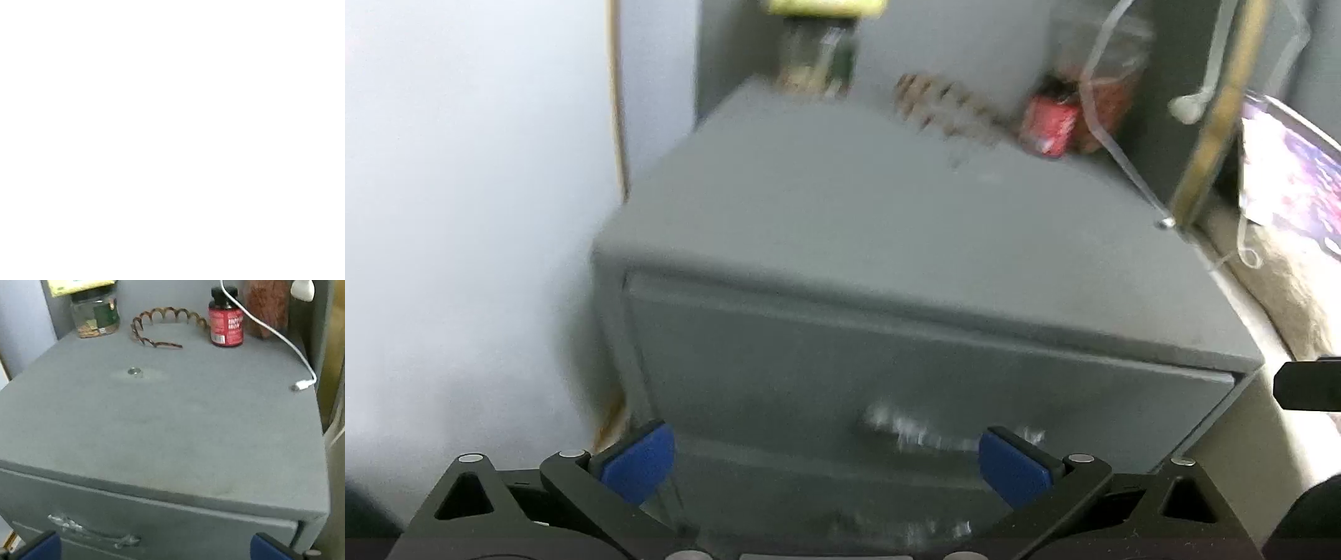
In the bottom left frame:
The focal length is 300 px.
Q: Please tell me the depth of the spot at (58, 381) as seen from the camera. Reply in plain English.
A: The depth is 45.9 cm.
Q: What depth would a depth sensor at the camera report for the red-labelled dark pill bottle at (224, 318)? Reply in plain English.
A: Estimated at 45.3 cm.
Q: Need to know the nearer one: the brown wavy headband at (169, 309) or the grey two-drawer bedside cabinet at (149, 443). Reply in plain English.
A: Looks like the grey two-drawer bedside cabinet.
